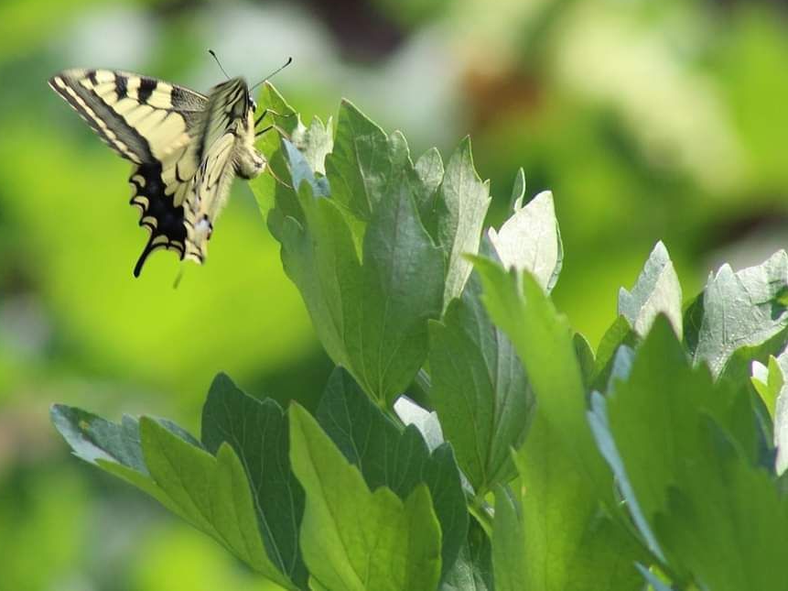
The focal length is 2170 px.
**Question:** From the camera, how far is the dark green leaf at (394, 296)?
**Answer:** Depth: 37 centimeters.

